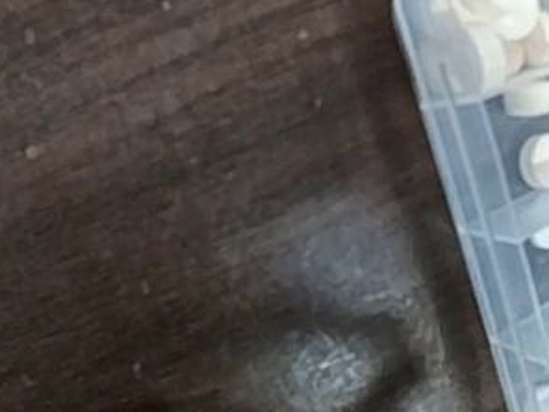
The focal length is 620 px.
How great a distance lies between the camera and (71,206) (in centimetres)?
9.8

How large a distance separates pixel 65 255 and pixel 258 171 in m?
0.04

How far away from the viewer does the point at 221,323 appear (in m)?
0.11

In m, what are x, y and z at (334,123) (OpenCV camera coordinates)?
(0.011, -0.015, 0.109)

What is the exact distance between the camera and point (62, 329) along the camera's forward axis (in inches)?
3.87

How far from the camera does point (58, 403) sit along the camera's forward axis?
9.9cm

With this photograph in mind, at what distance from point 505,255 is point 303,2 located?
5.8cm

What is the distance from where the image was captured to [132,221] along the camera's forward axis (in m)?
0.10

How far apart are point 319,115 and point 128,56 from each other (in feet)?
0.11

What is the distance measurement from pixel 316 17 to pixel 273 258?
4.3cm

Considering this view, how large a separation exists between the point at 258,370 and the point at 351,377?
0.02 m

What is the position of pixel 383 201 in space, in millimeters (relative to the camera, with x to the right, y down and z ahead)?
(20, -1, 113)

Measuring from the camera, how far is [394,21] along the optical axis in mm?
111

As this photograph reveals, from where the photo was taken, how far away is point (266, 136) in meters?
0.11

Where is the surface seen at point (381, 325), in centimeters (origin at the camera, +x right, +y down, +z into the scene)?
(1.9, 2.2, 11.4)

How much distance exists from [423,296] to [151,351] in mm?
52

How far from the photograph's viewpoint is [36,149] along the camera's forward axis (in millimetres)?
95

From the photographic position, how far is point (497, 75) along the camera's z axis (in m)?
0.10
